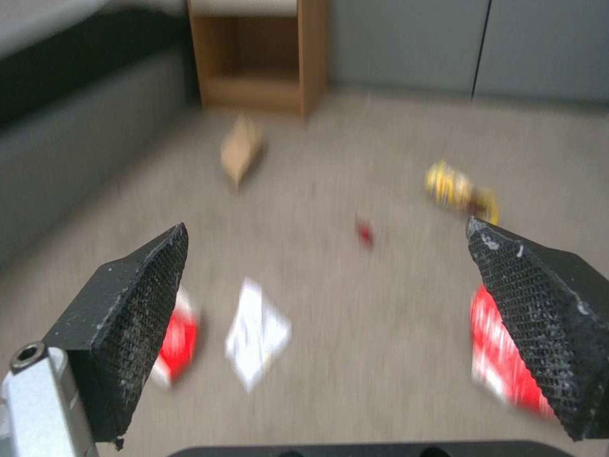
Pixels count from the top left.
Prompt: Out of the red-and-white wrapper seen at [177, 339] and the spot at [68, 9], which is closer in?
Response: the red-and-white wrapper seen at [177, 339]

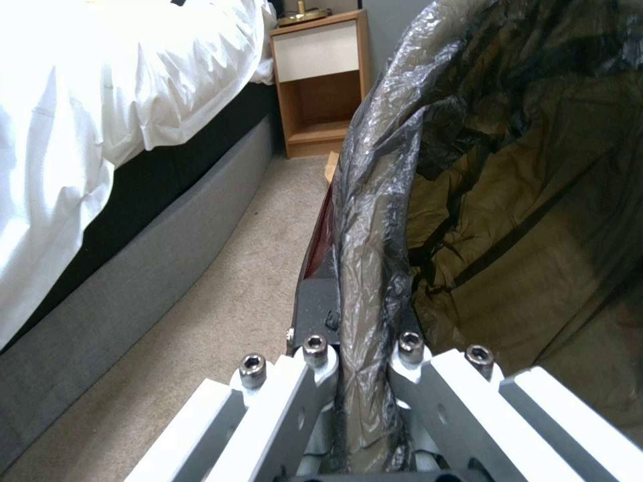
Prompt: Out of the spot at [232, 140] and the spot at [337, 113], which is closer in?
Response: the spot at [232, 140]

